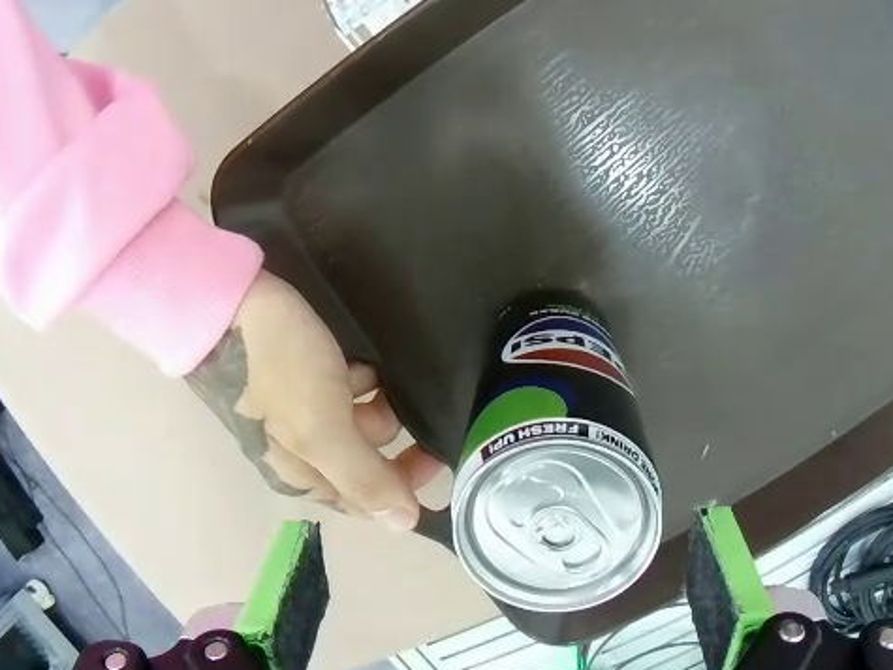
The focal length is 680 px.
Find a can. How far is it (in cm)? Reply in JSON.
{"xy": [559, 486], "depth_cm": 17.2}
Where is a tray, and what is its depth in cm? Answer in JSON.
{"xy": [705, 108], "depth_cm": 25.9}
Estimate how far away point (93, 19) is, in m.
1.355
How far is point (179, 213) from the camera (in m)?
0.242
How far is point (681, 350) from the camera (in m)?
0.296
